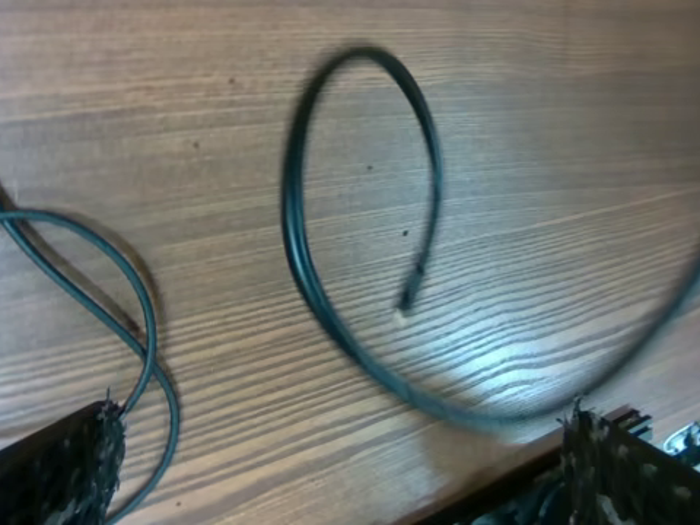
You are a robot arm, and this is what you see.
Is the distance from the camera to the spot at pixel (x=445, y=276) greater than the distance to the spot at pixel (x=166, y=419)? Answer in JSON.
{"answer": true}
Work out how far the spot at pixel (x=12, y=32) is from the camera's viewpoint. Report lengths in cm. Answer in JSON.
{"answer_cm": 23.8}
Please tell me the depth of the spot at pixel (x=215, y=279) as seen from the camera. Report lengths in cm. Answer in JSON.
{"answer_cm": 29.8}
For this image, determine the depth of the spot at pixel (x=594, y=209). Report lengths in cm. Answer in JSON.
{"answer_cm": 43.2}
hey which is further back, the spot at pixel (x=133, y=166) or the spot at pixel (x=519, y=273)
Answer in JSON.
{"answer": "spot at pixel (x=519, y=273)"}
